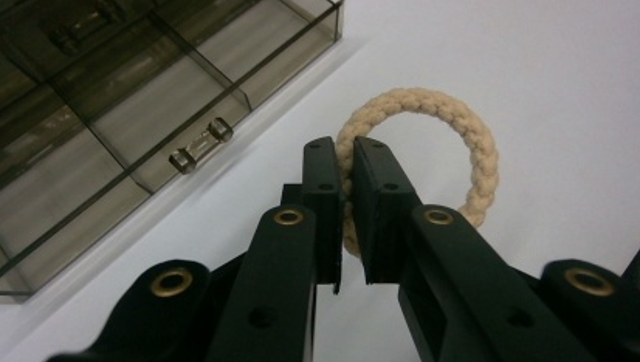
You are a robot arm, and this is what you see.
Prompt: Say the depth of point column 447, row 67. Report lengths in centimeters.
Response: Looks like 21.0 cm.

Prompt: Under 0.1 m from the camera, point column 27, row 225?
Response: nope

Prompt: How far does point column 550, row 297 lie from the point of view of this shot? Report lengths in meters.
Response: It's about 0.061 m away.

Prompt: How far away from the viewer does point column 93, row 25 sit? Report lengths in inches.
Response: That's 6.5 in.

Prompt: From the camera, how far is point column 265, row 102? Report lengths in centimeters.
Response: Roughly 20.4 cm from the viewpoint.

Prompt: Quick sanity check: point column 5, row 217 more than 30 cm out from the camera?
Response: nope

